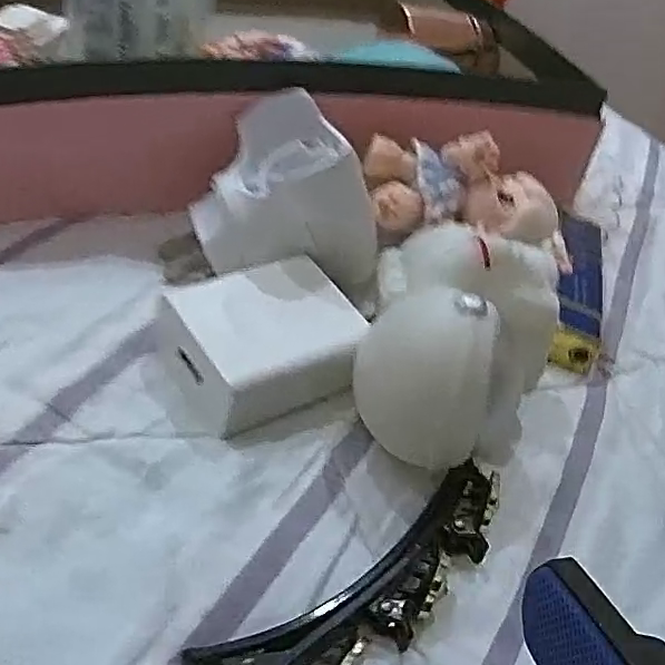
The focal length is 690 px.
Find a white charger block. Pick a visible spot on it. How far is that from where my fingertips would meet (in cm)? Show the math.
Where the fingertips would meet: at (231, 544), depth ≈ 13.1 cm
White charger block: at (258, 344), depth ≈ 17.7 cm
Forward = object depth − fingertip depth = 17.7 − 13.1 = 4.6 cm
Right of the fingertips ≈ 0.7 cm
Down from the fingertips ≈ -4.0 cm
Straight-line distance = √(forward² + right² + down²) = √(4.6² + 0.7² + (-4.0)²) = 6.1 cm
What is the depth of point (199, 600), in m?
0.15
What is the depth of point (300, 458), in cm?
17.6
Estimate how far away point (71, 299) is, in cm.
20.8
